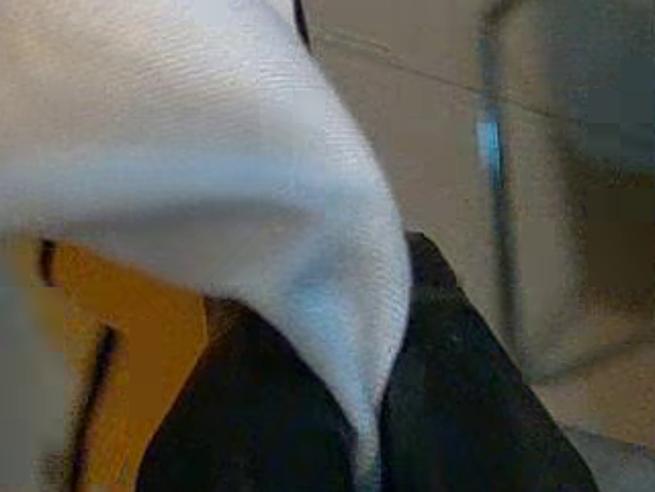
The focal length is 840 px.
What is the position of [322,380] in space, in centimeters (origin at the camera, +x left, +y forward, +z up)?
(0.0, 6.6, -1.0)

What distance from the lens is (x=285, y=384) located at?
65mm

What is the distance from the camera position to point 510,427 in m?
0.065

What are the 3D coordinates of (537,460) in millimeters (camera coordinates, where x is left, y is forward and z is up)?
(-15, 64, -16)

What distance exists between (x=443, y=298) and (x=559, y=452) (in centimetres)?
1.5

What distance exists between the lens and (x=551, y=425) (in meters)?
0.069

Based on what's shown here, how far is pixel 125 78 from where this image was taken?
6.4 cm

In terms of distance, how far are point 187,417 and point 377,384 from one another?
1.5 cm

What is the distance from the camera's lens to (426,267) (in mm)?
73

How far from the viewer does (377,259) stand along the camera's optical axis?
67 mm

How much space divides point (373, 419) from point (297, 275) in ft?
0.041

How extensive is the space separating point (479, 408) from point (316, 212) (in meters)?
0.019

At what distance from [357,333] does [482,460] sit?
0.013m

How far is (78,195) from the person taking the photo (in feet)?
0.229

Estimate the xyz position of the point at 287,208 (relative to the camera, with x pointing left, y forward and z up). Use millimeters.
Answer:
(3, 64, 3)

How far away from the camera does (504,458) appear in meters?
0.063

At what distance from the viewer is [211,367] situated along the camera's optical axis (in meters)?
0.067
